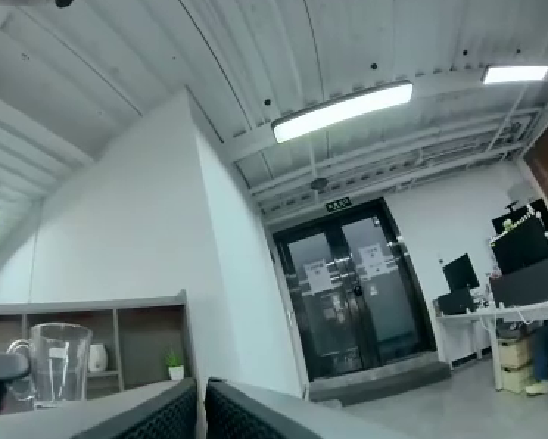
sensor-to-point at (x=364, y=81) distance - 2.04 m
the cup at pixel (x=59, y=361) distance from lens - 0.13 m
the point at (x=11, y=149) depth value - 1.11 m
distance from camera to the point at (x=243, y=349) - 0.79 m
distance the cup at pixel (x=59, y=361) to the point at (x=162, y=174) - 1.23 m
